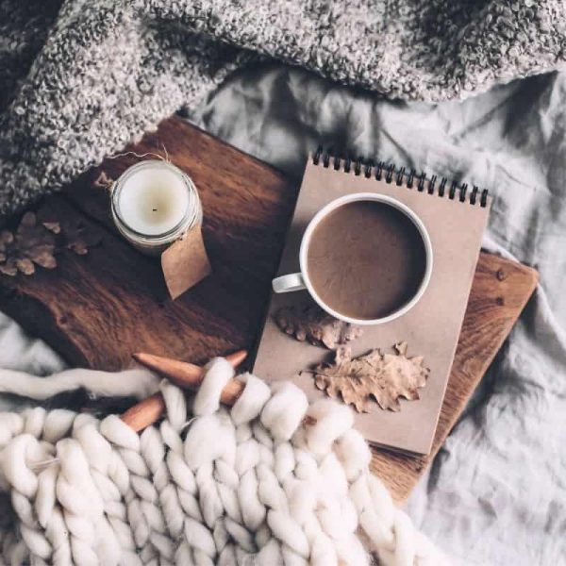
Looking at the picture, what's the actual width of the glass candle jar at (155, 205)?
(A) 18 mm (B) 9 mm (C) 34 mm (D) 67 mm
(D) 67 mm
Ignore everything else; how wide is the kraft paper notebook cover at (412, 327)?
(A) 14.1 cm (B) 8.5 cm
(A) 14.1 cm
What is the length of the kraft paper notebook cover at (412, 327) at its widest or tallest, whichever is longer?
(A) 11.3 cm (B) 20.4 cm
(B) 20.4 cm
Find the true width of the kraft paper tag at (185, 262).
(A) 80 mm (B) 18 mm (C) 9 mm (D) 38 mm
(D) 38 mm
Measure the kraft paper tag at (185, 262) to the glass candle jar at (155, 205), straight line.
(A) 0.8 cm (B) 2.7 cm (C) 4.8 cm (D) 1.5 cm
(C) 4.8 cm
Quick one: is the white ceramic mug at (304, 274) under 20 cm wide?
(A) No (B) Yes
(B) Yes
